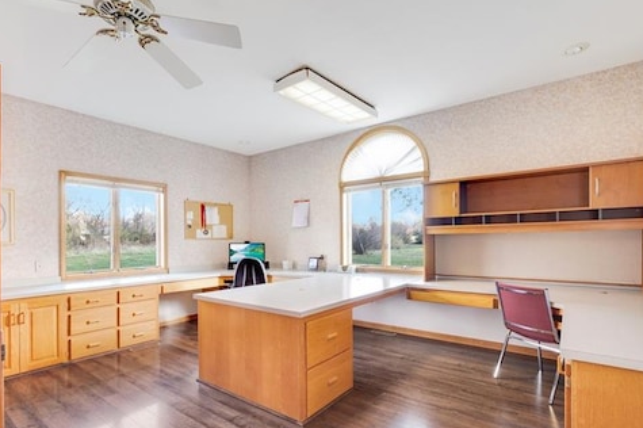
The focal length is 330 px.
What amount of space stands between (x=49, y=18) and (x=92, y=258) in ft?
9.51

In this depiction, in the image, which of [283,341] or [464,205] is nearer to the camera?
[283,341]

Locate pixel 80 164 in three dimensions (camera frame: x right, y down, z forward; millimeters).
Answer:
(-3026, -603, 4057)

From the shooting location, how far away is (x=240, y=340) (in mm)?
2526

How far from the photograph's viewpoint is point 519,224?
11.4 feet

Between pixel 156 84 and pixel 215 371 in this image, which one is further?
pixel 156 84

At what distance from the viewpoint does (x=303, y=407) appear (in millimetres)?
2173

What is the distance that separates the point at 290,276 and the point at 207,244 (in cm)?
162

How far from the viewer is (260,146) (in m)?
5.76

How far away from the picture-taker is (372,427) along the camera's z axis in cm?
216

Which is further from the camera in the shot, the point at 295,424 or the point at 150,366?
the point at 150,366

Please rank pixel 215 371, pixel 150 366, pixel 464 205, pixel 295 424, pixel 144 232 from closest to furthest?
1. pixel 295 424
2. pixel 215 371
3. pixel 150 366
4. pixel 464 205
5. pixel 144 232

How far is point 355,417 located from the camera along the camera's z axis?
2.28m

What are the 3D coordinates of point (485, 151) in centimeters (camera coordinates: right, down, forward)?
(190, -71, 398)

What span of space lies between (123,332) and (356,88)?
3.87 meters

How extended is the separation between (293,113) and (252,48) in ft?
4.79

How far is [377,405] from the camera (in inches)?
96.9

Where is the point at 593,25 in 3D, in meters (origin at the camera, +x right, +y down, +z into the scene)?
(2.03, -1.40, 2.66)

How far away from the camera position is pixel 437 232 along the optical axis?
12.8 feet

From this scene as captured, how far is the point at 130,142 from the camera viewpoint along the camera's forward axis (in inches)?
180

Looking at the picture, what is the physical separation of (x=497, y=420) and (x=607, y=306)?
1170 mm

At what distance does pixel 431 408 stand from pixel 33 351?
12.3 feet

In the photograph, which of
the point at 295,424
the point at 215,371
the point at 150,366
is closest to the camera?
the point at 295,424
